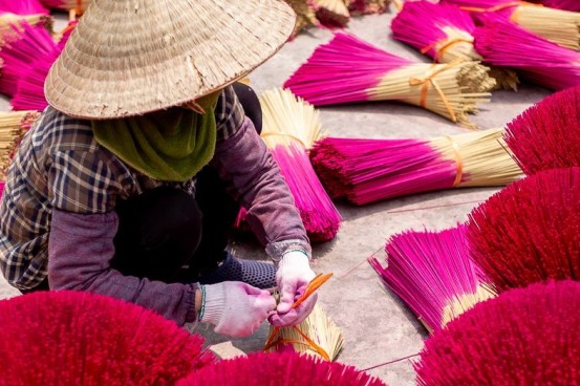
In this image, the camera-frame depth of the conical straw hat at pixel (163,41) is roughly 2.40m.
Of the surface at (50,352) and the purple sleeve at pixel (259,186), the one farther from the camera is the purple sleeve at pixel (259,186).
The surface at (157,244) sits 2.63m from the camera.
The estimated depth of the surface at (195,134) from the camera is 2.53m.
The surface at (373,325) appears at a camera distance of 2.90m.
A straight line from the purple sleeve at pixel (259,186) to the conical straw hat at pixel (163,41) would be 0.44m long.
